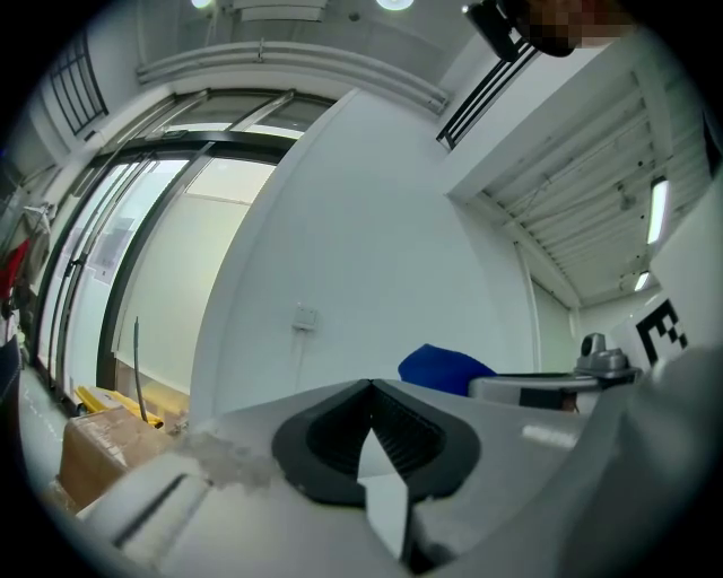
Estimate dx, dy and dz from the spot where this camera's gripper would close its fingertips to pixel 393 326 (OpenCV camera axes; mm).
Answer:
(110, 96, 608)

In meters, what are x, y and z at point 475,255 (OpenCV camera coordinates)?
(0.785, -0.264, 1.096)

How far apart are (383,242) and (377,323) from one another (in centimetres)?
40.4

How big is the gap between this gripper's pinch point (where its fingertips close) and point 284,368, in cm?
55.4

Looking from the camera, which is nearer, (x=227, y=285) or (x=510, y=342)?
(x=227, y=285)

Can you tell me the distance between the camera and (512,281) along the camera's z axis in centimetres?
124.1

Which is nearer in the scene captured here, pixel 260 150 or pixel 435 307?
pixel 435 307

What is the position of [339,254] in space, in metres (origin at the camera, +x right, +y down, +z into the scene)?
(-0.116, -0.164, 0.725)

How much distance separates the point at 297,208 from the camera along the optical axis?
2.348ft

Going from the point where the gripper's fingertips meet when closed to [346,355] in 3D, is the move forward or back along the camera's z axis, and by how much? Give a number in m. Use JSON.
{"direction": "forward", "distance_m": 0.509}

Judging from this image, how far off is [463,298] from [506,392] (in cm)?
94.8

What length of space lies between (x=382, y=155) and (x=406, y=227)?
68.7 centimetres

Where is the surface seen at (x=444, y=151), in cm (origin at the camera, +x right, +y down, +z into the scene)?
(92.7, -166.8, 157.5)

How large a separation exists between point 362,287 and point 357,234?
266 millimetres

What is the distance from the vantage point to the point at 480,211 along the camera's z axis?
53.04 inches

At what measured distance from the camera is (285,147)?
1.108 m

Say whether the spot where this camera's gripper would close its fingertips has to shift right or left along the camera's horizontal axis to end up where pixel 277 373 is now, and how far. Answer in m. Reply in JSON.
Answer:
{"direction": "left", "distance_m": 0.314}

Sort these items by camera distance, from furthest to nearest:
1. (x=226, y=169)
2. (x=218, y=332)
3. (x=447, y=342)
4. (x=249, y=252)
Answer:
(x=226, y=169) > (x=447, y=342) > (x=249, y=252) > (x=218, y=332)

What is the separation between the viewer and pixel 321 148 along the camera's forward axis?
2.897 feet

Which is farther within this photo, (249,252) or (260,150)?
(260,150)

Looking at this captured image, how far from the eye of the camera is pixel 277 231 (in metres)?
0.652

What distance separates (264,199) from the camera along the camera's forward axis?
66.1 cm

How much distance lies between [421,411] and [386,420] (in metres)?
0.030

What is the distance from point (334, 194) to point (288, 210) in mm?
260

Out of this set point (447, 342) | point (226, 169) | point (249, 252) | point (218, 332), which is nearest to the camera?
point (218, 332)

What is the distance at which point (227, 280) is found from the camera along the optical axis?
522 millimetres

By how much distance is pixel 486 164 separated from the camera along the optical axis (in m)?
0.882
